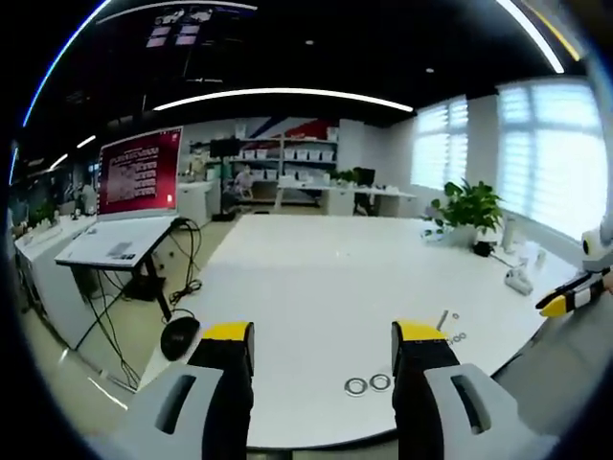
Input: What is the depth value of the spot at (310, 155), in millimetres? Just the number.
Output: 5630
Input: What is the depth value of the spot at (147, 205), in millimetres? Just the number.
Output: 408
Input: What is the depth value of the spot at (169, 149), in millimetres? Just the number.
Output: 411
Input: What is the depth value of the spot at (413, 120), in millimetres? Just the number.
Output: 4077
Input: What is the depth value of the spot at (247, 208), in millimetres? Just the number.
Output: 4694
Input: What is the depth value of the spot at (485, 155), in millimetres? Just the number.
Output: 2074
